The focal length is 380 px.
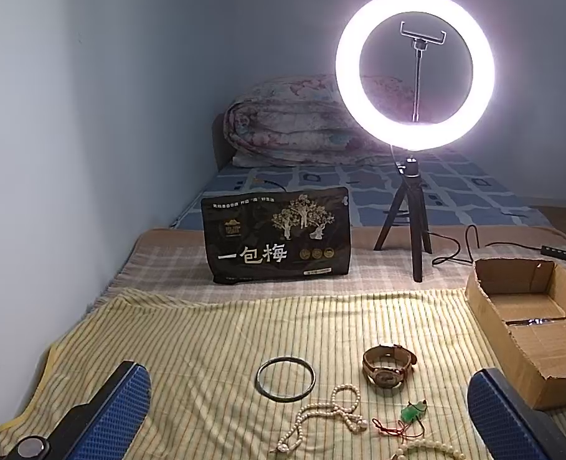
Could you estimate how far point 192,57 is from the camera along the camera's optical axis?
42.84 inches

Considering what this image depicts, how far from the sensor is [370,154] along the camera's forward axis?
4.468ft

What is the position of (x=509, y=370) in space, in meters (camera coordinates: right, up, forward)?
(0.264, -0.162, 0.372)

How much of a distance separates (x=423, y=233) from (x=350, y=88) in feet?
1.01

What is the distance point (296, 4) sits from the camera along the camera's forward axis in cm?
157.2

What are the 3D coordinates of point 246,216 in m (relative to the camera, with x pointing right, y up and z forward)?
(-0.058, 0.022, 0.606)

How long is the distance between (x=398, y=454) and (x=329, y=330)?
0.703 ft

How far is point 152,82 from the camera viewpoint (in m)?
0.83

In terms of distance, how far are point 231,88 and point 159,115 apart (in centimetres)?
80.7

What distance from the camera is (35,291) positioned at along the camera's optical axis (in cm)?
44.2

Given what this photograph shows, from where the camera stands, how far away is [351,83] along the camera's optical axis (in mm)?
534

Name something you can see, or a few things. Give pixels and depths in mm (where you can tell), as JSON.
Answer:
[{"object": "lit ring light", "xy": [414, 68]}, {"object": "dark bangle", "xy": [284, 377]}, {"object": "dark snack bag", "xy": [276, 234], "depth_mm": 616}, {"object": "wristwatch", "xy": [388, 364], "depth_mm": 433}, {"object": "striped cloth", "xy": [191, 339], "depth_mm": 492}, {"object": "slim bead strand", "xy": [336, 409]}]

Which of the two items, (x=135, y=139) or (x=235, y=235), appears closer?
(x=235, y=235)

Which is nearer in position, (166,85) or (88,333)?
(88,333)

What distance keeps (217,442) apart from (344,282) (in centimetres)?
35.2

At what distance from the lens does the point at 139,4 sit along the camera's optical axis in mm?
709

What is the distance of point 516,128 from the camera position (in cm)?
171.6

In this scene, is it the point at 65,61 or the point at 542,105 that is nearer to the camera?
the point at 65,61
